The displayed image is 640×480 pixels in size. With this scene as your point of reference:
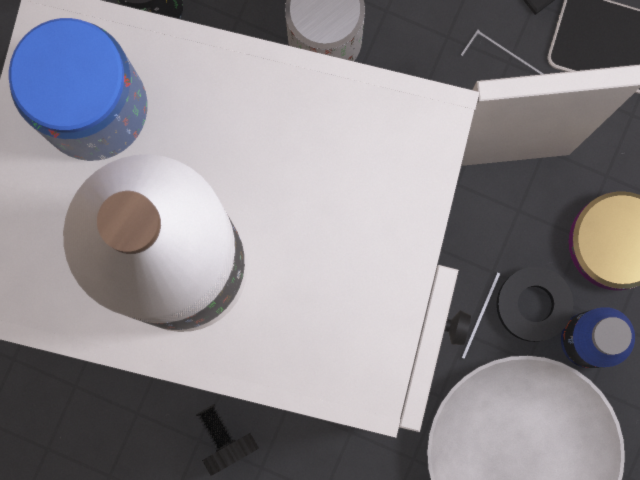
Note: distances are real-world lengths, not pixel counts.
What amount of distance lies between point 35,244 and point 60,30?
17.6 centimetres

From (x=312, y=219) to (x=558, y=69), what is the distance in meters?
0.44

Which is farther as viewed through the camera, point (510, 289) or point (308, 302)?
point (510, 289)

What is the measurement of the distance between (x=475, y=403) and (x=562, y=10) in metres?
0.36

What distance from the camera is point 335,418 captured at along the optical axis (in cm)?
110.7

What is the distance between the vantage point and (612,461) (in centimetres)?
142.0

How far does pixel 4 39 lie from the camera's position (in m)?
1.48

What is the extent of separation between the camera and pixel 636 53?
1472 mm

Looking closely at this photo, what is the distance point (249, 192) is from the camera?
1121mm

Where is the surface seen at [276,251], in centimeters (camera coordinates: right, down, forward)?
(-2.9, 0.8, 111.7)

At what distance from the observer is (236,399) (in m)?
1.45

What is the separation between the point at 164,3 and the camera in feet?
4.55

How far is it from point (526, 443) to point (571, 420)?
0.04m

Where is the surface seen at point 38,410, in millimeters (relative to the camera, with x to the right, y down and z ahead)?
(-248, 150, 1454)

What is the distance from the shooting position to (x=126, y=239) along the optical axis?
80.6 cm

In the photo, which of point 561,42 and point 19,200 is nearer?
point 19,200

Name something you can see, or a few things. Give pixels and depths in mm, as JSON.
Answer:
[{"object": "hex key", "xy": [500, 47], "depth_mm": 1478}]
